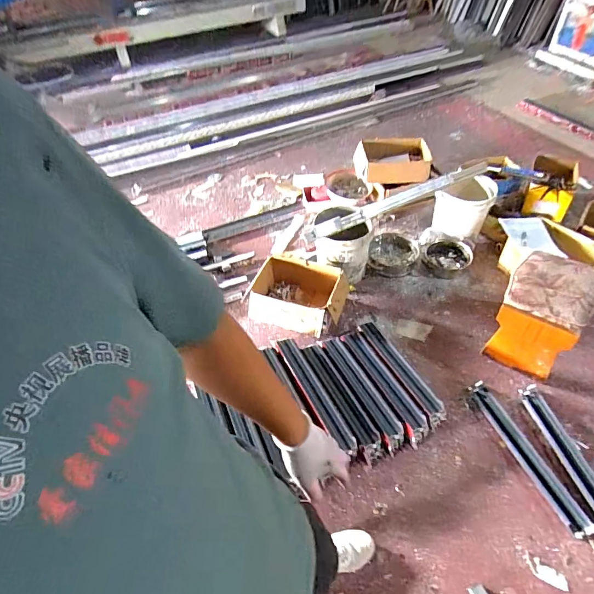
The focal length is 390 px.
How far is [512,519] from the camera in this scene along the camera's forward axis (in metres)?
1.278

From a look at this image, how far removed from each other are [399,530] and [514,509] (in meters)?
0.391

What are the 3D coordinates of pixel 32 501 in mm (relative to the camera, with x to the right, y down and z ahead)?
(-93, 72, 138)

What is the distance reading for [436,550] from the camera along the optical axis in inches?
48.48

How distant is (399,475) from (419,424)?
0.626ft

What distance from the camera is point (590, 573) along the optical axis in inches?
45.93

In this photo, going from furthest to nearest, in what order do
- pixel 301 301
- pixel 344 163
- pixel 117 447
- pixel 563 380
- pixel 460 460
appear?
pixel 344 163 → pixel 301 301 → pixel 563 380 → pixel 460 460 → pixel 117 447

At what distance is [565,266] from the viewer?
5.189ft

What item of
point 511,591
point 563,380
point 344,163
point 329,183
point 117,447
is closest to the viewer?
point 117,447

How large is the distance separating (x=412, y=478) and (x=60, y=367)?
1.463 m

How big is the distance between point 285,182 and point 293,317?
4.708ft

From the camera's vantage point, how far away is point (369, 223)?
6.091 feet

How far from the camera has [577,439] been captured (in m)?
1.448

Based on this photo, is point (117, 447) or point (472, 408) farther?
point (472, 408)

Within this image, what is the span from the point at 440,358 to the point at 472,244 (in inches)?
30.64

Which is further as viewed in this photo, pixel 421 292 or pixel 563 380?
pixel 421 292

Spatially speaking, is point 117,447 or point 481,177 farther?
point 481,177

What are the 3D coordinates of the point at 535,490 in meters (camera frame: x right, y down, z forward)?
(0.810, 0.655, 1.332)

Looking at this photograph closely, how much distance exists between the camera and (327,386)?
1.582 metres

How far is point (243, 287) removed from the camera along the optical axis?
2.064 metres

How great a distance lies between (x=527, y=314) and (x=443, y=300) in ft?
1.796

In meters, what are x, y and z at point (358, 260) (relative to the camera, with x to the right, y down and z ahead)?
(0.293, -0.175, 1.882)

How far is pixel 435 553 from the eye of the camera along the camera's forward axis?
122.6cm
